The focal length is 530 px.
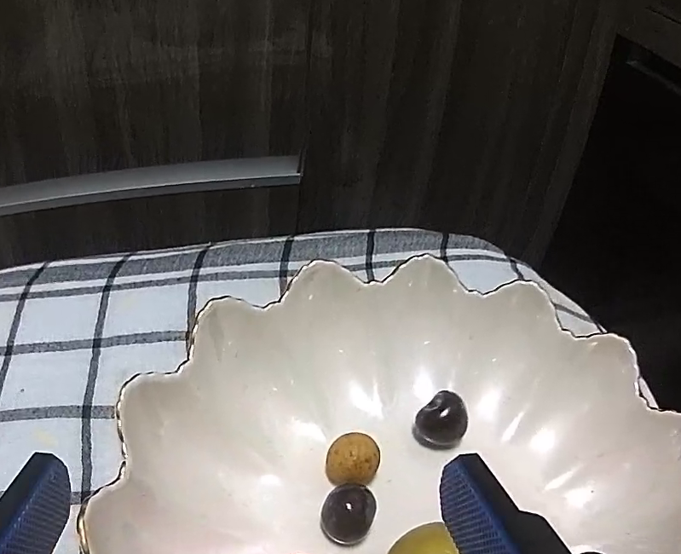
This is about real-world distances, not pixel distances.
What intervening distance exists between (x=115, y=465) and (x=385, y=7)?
0.515 m

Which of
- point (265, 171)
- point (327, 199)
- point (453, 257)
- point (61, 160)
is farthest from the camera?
point (327, 199)

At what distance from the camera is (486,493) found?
9.7 centimetres

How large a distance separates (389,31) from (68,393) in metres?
0.490

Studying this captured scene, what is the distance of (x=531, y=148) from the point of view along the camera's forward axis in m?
0.709

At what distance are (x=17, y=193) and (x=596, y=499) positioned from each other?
62.8 cm

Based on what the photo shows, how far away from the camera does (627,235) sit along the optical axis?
0.628 meters

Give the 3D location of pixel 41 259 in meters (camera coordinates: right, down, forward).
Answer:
(-0.377, -0.028, 0.588)

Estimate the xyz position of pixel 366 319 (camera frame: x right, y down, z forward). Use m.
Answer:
(0.015, 0.023, 0.289)

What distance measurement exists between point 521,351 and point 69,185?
0.511 meters

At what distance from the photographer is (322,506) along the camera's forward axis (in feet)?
0.734

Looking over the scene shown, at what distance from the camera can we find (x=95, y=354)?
0.963 feet

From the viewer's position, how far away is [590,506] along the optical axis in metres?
0.240

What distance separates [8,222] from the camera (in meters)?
0.541

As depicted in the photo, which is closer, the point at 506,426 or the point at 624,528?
the point at 624,528

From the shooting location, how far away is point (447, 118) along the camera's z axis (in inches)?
25.24

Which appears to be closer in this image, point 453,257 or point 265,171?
point 453,257

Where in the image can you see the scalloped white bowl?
[560, 353]
